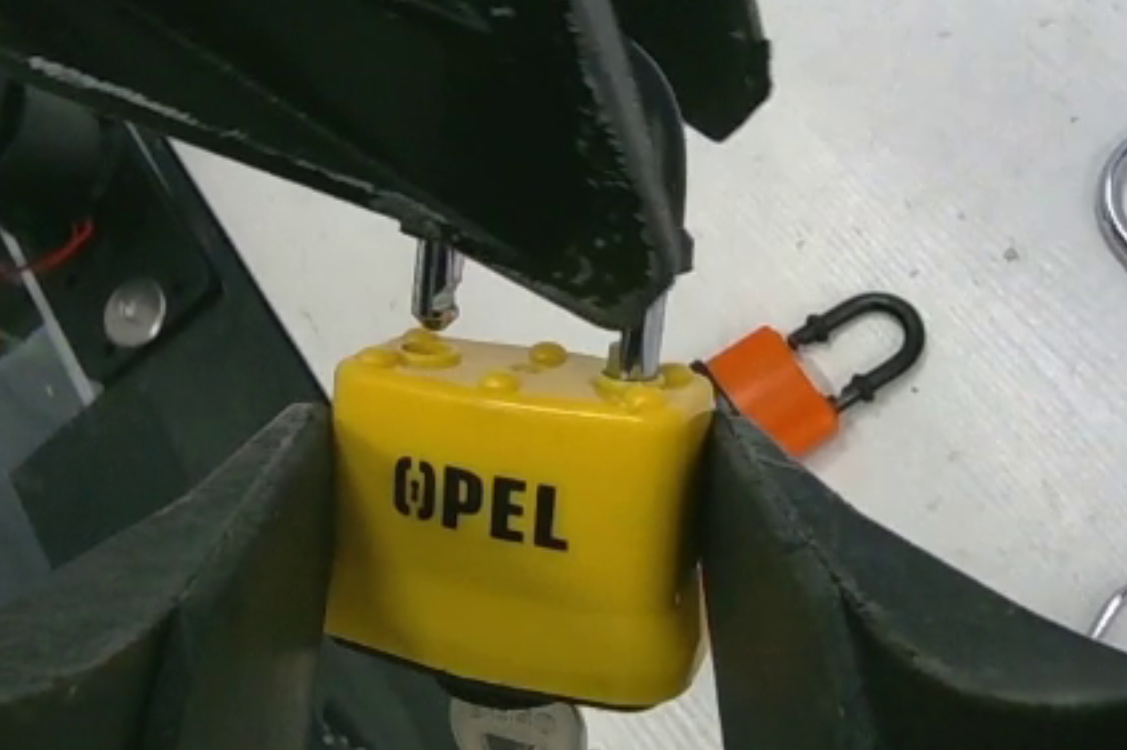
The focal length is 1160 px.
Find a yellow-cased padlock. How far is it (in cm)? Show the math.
Location: (511, 457)
Edge pixels: (510, 688), (525, 347)
Size in pixels = √((525 − 510)² + (688 − 347)²) = 341 px
Real size ≈ 3.9 cm
Depth = focal length × real size ÷ size in pixels = 1160 × 3.9 ÷ 341 = 13.3 cm
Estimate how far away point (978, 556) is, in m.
0.359
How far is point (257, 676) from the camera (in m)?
0.097
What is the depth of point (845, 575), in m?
0.089
